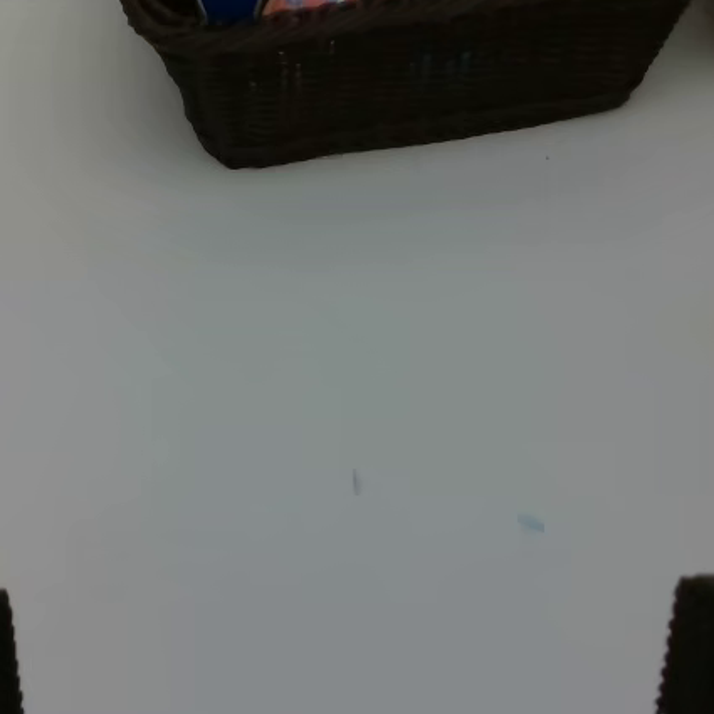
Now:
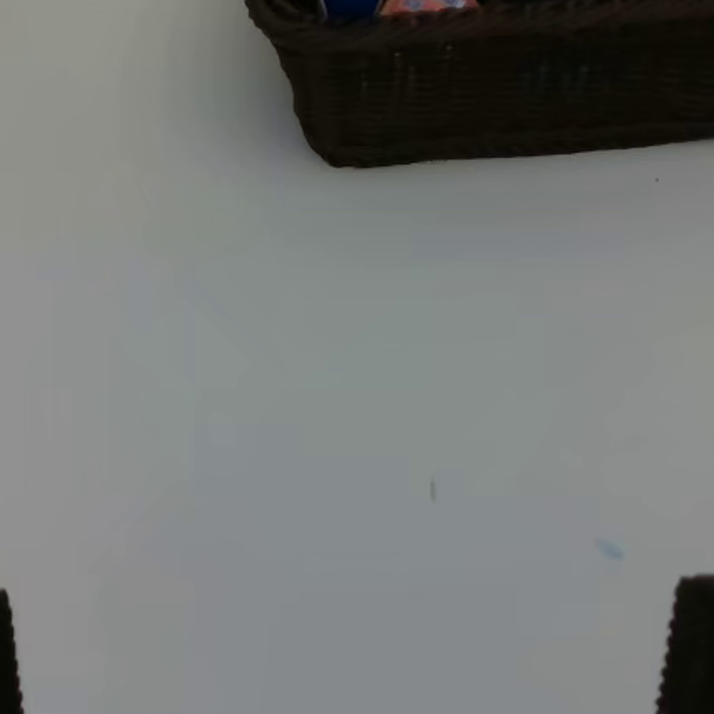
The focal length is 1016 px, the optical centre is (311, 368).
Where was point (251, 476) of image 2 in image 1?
[172, 486]
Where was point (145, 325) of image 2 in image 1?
[51, 344]
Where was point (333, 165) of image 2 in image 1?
[230, 167]
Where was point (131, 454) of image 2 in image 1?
[48, 476]
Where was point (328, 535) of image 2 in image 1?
[254, 537]
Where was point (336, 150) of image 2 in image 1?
[232, 151]
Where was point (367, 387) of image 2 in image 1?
[282, 386]
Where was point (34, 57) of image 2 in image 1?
out of view
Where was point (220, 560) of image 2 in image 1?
[148, 574]
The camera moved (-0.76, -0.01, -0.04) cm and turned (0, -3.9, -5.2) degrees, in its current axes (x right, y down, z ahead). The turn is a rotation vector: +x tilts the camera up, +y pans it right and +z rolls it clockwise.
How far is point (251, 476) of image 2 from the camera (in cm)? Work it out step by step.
In image 1: (172, 486)
Lens distortion: small
With the camera's turn undone = (172, 486) rotated by (0, 3.9, 5.2) degrees = (232, 475)
Parallax in x = 232 - 251 = -19 px
Pixels from centre = 232 - 311 = -79 px
Depth = (focal length * move right - pixels from centre * move ahead) / parallax = (1016 * (-0.76) - (-79) * (-0.04)) / (-19) = (-772.16 - 3.16) / (-19) = -775.32 / (-19) = 40.8 cm
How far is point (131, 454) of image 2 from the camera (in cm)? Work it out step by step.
In image 1: (48, 476)
Lens distortion: small
With the camera's turn undone = (48, 476) rotated by (0, 3.9, 5.2) degrees = (112, 454)
Parallax in x = 112 - 131 = -19 px
Pixels from centre = 112 - 311 = -199 px
Depth = (focal length * move right - pixels from centre * move ahead) / parallax = (1016 * (-0.76) - (-199) * (-0.04)) / (-19) = (-772.16 - 7.96) / (-19) = -780.12 / (-19) = 41.1 cm
